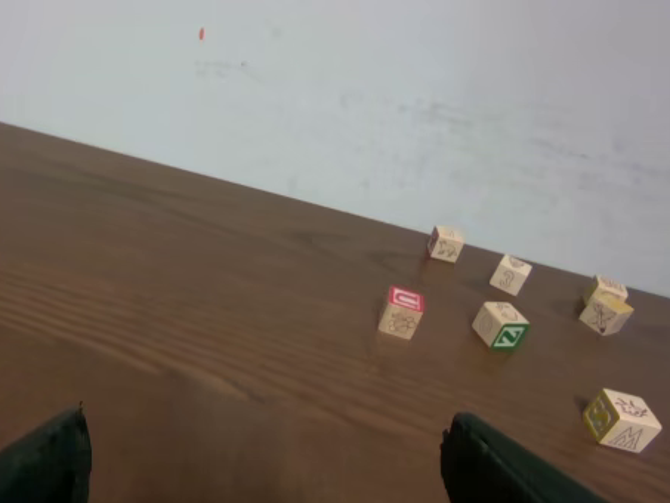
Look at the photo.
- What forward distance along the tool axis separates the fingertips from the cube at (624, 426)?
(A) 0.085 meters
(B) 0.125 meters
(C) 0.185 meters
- (C)
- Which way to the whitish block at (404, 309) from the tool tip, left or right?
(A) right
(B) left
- (A)
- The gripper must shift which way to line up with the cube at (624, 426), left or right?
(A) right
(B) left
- (A)
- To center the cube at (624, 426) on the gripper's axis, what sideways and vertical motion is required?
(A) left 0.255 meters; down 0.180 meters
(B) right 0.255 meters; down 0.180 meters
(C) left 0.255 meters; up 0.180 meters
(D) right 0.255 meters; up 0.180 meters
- (B)
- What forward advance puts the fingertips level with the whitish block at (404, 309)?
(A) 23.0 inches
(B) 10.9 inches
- (B)
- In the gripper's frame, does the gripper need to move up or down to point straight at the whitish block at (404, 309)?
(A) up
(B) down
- (B)
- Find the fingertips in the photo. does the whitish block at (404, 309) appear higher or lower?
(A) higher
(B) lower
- (A)
